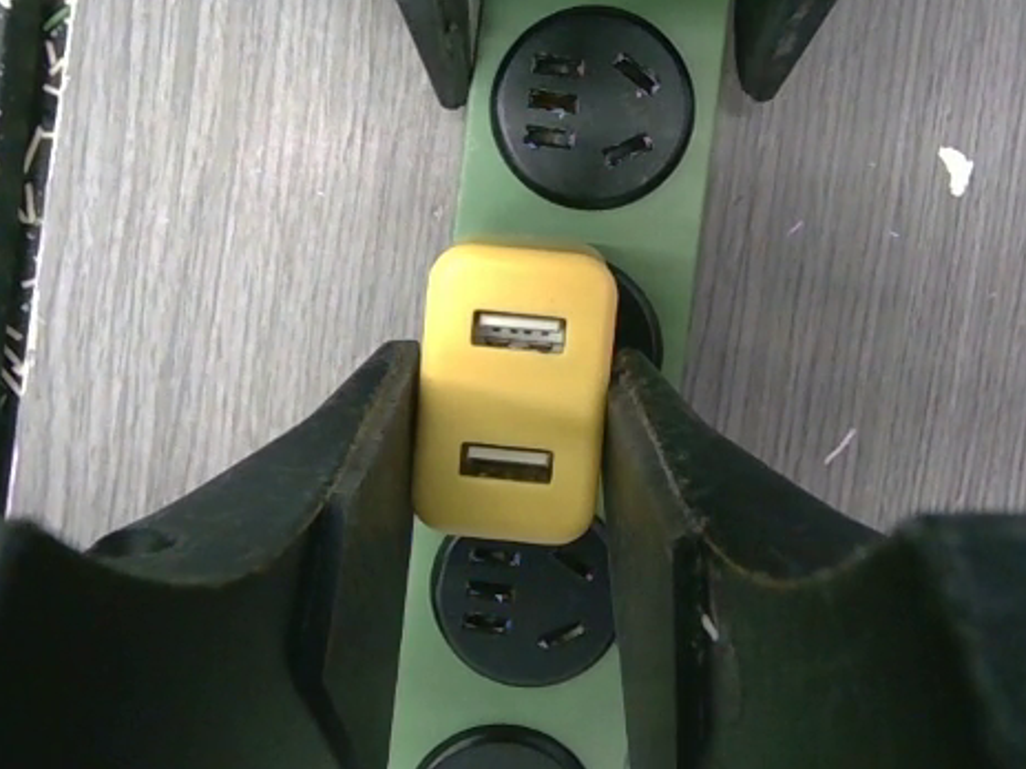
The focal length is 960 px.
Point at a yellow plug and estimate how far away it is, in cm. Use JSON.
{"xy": [520, 301], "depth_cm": 12.9}
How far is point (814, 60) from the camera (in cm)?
20.3
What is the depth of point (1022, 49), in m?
0.205
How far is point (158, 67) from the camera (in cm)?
19.8
